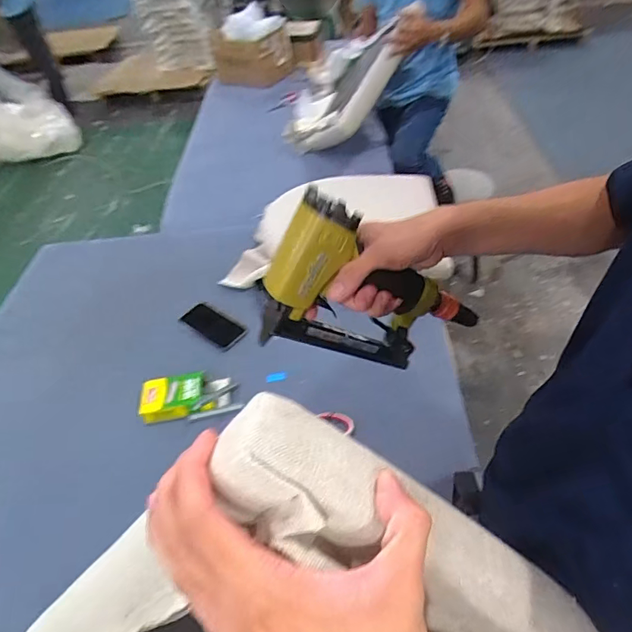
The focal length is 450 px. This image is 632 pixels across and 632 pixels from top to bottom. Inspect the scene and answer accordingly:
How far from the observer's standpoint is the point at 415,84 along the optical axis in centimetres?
155.6

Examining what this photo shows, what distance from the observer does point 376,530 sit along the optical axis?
0.212 meters

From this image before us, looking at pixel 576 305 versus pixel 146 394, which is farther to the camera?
pixel 576 305

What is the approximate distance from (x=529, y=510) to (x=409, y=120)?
154.7cm

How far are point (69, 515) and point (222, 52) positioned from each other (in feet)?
6.710

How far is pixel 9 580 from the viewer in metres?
0.713

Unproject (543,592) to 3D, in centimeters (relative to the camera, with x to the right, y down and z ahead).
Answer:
(13.0, 15.8, 24.0)

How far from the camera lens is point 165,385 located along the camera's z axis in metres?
0.882

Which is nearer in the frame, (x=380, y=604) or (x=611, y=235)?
(x=380, y=604)

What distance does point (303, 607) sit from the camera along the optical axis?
0.603ft

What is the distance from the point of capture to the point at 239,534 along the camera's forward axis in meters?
0.199

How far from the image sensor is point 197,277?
51.66 inches

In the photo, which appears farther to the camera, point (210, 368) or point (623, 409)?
point (210, 368)

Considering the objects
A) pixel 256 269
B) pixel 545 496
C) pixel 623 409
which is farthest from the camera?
pixel 256 269

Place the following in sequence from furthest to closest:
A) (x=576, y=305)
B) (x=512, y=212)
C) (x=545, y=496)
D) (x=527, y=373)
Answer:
1. (x=576, y=305)
2. (x=527, y=373)
3. (x=512, y=212)
4. (x=545, y=496)

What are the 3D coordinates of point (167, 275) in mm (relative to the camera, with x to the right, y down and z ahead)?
(-406, -108, 1300)

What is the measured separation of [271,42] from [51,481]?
1.904 metres

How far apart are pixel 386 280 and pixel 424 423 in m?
0.424

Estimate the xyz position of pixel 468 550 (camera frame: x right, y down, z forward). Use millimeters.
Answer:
(82, 125, 229)

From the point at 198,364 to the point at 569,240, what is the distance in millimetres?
718

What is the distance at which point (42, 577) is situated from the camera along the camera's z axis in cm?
72.3

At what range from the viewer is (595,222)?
0.440m

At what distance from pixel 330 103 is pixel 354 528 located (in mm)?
1632
